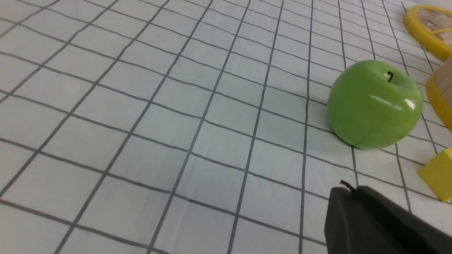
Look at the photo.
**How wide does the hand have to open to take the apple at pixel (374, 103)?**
approximately 0.075 m

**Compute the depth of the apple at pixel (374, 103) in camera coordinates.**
approximately 0.261 m

